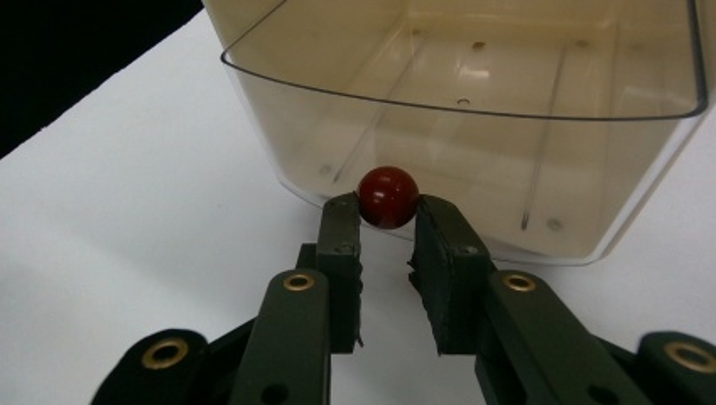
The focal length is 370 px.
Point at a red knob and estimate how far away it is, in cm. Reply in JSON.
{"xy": [387, 196], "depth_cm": 10.2}
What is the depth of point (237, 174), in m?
0.202
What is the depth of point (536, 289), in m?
0.068
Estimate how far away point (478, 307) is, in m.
0.075
